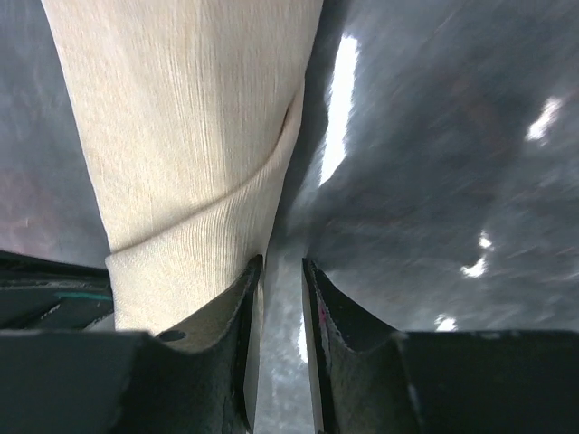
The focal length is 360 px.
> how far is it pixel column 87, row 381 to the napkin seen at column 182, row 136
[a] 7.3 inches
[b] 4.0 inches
[b] 4.0 inches
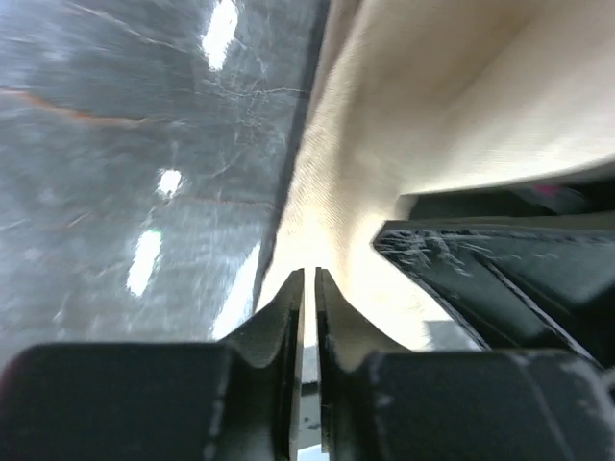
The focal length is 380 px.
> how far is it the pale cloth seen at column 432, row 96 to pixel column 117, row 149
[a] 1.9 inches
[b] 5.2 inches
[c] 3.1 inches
[b] 5.2 inches
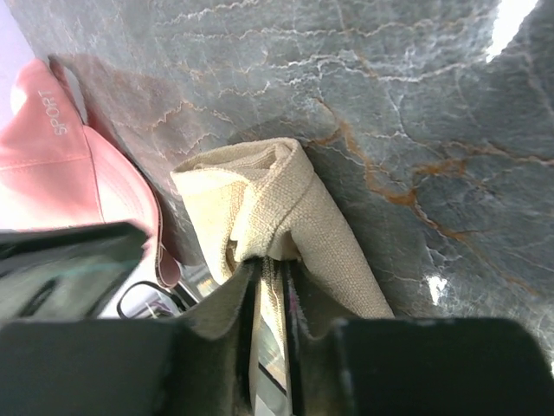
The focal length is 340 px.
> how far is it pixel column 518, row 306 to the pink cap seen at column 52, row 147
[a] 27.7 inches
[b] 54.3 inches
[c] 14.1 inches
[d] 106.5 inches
[c] 14.1 inches
